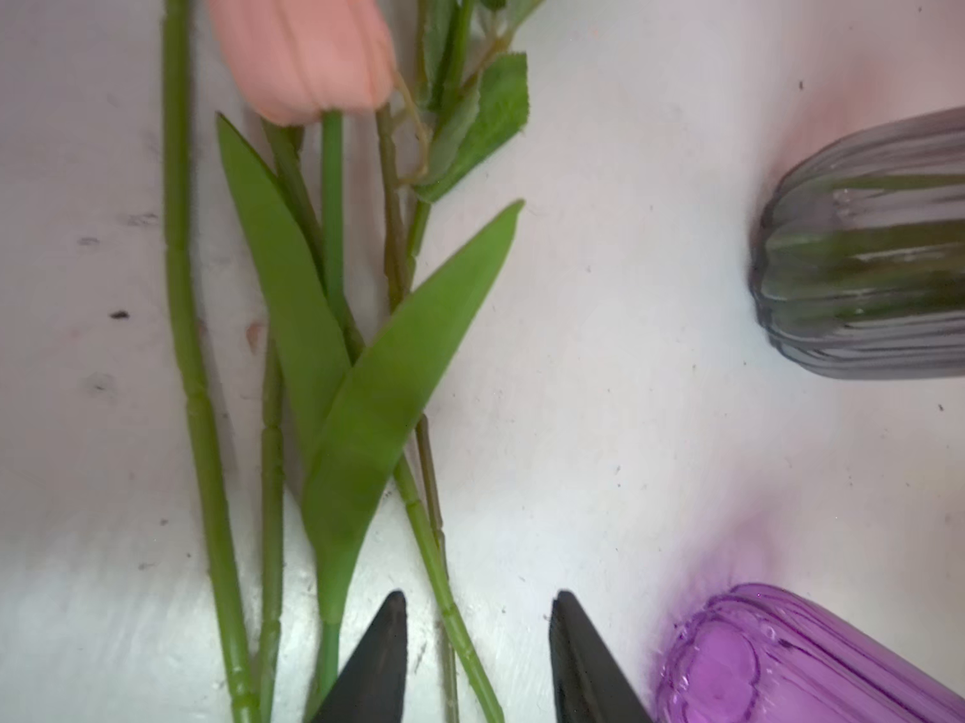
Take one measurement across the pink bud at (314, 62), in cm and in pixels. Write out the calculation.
Real size ≈ 3.3 cm
Endpoints: (227, 62), (395, 62)
Apparent size = 395 − 227 = 168 px
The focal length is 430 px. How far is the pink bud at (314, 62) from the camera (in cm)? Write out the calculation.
Distance from the camera = focal length × real size / apparent size = 430 × 3.3 / 168 = 8.4 cm
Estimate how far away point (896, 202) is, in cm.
15.8
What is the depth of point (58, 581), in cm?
10.1
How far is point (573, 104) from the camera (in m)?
0.155
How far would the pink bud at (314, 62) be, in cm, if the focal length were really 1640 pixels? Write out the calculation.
Distance from the camera = focal length × real size / apparent size = 1640 × 3.3 / 168 = 32.2 cm
